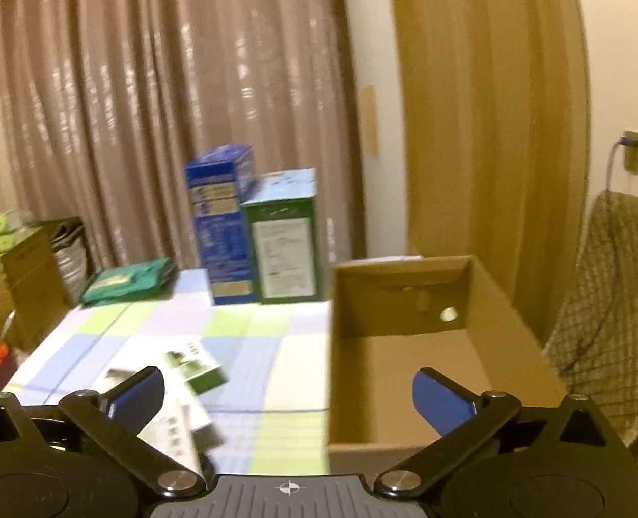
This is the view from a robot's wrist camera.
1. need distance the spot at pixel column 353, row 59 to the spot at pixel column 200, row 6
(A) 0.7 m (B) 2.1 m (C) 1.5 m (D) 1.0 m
A
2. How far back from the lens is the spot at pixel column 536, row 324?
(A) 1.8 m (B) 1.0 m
B
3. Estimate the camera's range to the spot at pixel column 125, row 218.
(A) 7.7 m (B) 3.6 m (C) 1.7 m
C
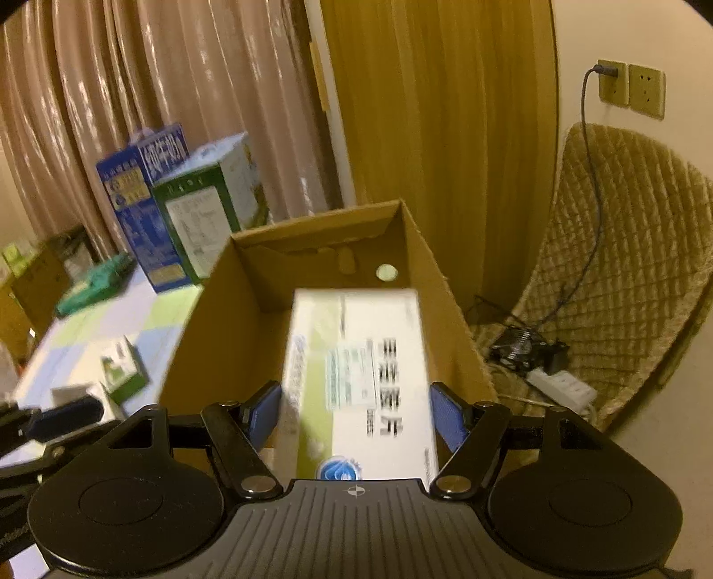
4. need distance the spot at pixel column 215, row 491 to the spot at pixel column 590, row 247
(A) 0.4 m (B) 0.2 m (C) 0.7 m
C
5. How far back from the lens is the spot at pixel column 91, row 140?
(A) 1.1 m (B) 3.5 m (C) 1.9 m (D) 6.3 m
A
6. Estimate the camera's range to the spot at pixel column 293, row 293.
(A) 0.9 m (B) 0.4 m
B
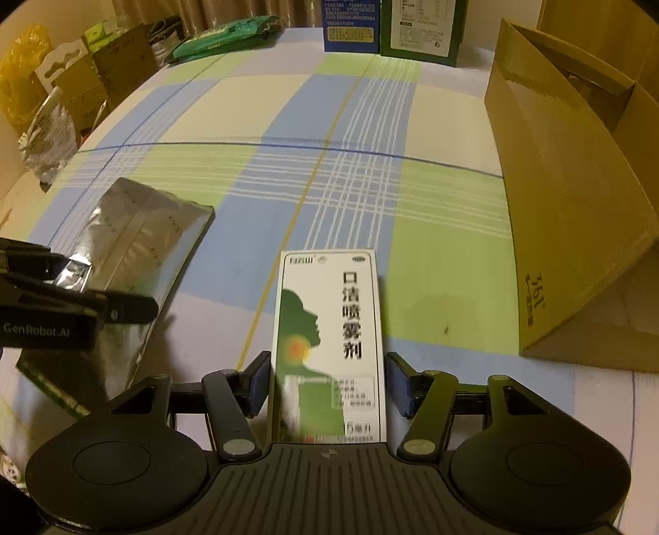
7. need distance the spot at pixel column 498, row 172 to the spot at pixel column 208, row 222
0.3 m
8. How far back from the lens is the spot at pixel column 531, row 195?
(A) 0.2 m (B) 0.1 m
A
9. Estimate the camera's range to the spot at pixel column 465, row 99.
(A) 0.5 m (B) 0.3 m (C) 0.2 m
B
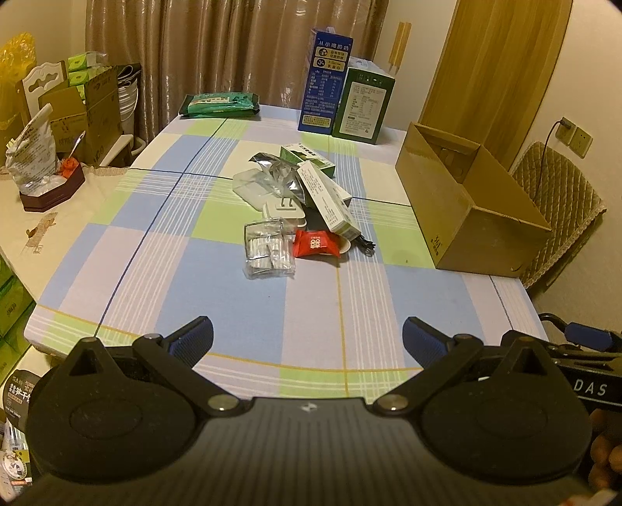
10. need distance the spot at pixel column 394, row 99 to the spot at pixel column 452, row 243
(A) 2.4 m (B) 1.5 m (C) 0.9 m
C
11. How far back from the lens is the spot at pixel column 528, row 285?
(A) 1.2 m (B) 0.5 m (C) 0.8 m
C
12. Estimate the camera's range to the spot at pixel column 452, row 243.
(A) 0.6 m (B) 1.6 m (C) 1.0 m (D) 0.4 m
D
